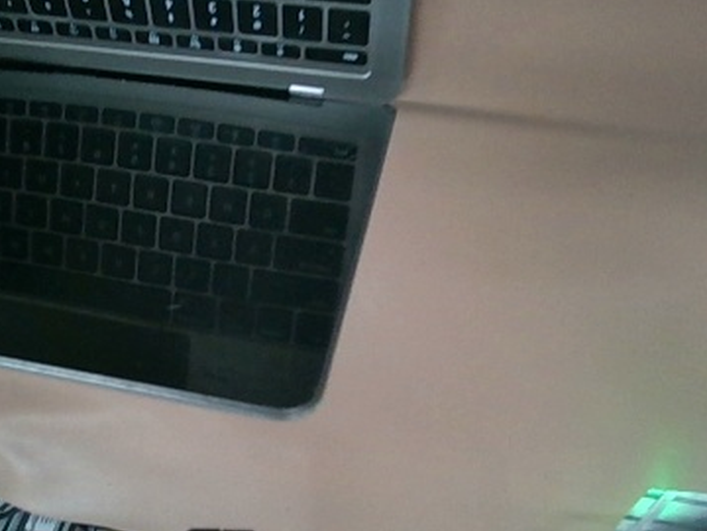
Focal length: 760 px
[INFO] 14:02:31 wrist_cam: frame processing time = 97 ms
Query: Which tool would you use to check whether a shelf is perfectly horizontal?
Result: A spirit level
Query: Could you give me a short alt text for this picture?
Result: Part of an open grey laptop with black keys rests on a plain pinkish-tan surface.
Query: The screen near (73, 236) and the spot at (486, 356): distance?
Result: Around 253 millimetres.
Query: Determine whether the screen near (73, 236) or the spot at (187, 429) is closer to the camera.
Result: The screen near (73, 236).
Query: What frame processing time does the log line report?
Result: 97 ms
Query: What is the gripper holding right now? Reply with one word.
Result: Nothing
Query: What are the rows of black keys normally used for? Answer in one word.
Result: Typing
